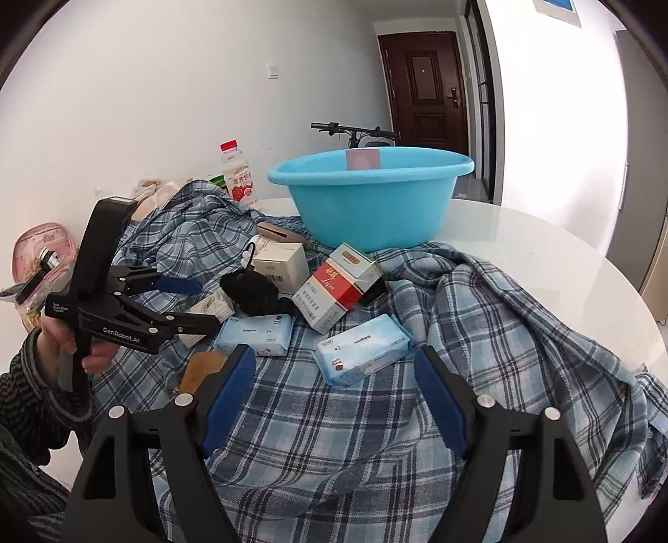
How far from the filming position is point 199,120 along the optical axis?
31.41 inches

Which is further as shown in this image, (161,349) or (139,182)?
(139,182)

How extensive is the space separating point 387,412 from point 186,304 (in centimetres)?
29.7

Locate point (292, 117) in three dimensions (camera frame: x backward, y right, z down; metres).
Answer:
(-1.361, -0.248, -1.014)

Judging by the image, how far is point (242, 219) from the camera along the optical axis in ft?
1.660

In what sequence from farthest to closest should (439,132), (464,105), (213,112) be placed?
(439,132) > (464,105) > (213,112)

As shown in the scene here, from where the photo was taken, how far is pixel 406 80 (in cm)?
291.4

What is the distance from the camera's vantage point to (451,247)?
321mm

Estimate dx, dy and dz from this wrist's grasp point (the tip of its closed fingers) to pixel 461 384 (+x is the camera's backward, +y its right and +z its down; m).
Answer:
(0.050, 0.046, 0.001)

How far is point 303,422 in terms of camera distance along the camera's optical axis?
0.183 m

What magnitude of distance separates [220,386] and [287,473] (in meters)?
0.126

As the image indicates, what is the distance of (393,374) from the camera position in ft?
0.675

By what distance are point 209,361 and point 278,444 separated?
110mm

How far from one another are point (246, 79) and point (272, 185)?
0.623 meters

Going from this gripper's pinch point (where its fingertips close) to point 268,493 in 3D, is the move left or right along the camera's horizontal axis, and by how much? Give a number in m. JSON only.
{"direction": "left", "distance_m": 0.042}

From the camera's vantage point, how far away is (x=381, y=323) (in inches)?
8.97

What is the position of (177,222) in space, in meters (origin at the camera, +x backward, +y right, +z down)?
(-0.438, -0.311, -0.115)

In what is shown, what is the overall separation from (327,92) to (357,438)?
220.9 centimetres

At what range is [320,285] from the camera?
26.4 cm

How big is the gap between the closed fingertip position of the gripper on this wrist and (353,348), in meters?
0.085

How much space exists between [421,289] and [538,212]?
5.146 ft

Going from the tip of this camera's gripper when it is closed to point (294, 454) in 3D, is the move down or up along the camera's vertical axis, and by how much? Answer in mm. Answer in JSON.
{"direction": "down", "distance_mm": 95}

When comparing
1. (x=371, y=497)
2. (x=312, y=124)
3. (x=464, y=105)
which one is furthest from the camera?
(x=464, y=105)

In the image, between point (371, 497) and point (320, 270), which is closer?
point (371, 497)

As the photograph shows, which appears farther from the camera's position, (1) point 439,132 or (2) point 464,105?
(1) point 439,132

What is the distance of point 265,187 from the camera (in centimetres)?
127.8

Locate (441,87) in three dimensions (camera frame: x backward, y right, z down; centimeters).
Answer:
(-275.4, 162.6, -287.5)
